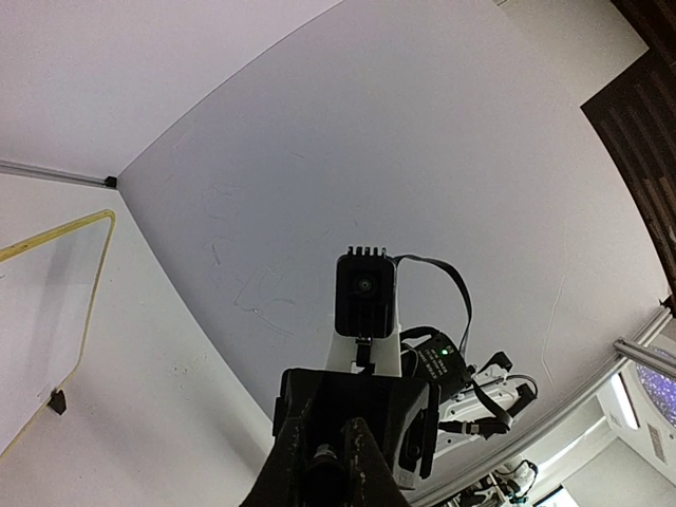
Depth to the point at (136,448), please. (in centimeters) 36.3
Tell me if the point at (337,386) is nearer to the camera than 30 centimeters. Yep.
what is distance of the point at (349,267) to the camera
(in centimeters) 20.7
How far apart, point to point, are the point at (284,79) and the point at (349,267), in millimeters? 625
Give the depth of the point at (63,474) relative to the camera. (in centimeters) 24.8
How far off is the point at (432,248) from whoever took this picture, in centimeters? 68.5
